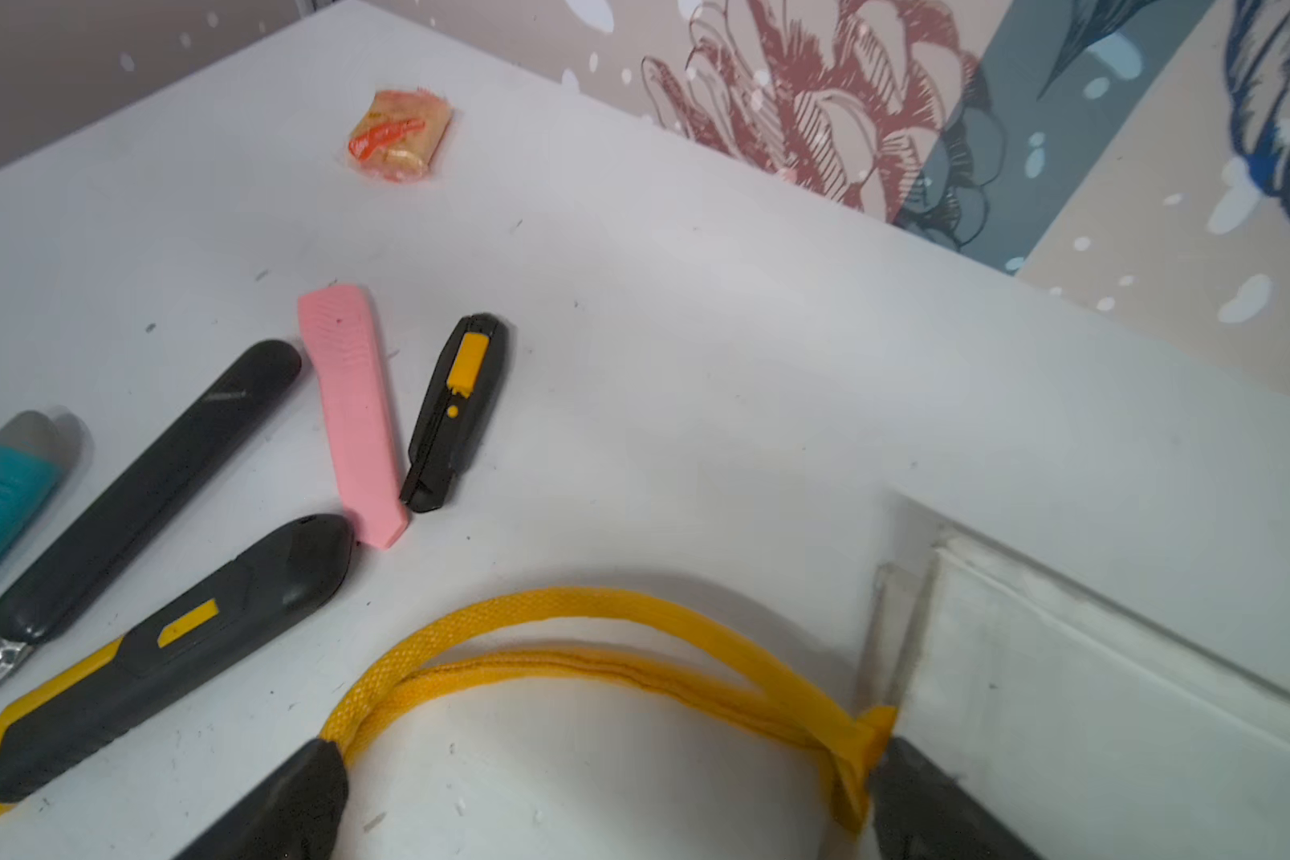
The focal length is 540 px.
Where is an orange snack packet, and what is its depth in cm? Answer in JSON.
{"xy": [393, 143], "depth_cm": 34.7}
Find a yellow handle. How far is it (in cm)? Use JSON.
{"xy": [789, 711], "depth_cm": 20.3}
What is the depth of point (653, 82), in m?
0.436
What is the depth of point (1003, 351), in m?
0.318
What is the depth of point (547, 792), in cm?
19.4
